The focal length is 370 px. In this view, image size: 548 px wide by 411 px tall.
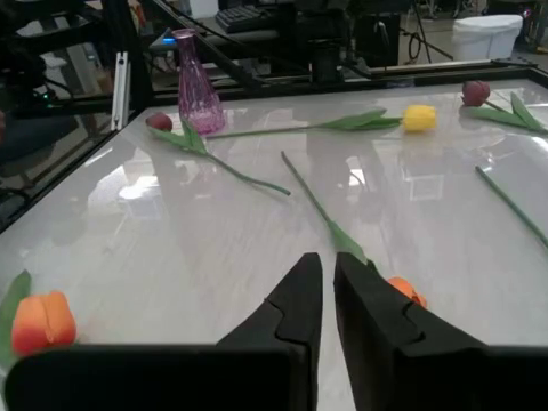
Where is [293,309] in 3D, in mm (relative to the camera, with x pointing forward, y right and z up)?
(69, 4, -20)

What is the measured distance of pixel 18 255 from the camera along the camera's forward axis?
375 mm

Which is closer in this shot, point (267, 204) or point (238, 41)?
point (267, 204)

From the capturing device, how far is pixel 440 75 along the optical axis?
673 millimetres

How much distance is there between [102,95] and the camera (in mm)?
787

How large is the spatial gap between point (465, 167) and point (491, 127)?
0.136 m

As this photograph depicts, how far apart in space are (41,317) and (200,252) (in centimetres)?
13.1

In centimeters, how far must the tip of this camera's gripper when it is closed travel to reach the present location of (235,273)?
21.3

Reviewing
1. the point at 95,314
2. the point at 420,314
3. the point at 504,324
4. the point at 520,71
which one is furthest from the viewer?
the point at 520,71

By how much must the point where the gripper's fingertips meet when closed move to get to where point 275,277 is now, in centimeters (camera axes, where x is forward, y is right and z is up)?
(19.2, -1.4, -4.0)

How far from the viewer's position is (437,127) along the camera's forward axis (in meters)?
0.518

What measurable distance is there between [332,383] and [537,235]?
0.731ft

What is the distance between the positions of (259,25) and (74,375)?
3.711 ft

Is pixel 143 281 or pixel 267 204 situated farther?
pixel 267 204

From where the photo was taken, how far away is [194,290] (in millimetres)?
300

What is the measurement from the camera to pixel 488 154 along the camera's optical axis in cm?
43.5

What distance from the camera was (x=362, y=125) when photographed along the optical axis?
0.534m

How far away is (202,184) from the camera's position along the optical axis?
46.0cm

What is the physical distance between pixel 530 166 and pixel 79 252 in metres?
0.489

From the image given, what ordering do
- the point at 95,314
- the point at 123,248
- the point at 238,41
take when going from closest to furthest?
the point at 95,314 → the point at 123,248 → the point at 238,41

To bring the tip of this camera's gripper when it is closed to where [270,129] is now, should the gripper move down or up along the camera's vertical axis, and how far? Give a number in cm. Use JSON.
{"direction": "up", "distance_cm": 13.9}

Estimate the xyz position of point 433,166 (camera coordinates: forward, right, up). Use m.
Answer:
(0.427, 0.190, 0.047)

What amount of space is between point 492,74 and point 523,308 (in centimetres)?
57.1

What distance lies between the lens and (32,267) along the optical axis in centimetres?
35.4

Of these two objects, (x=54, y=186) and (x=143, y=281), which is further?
(x=54, y=186)

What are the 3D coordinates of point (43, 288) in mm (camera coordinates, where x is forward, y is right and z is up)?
(328, -200, -72)

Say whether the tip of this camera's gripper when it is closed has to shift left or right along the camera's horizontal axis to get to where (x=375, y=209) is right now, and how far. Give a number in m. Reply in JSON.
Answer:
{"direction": "right", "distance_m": 0.086}
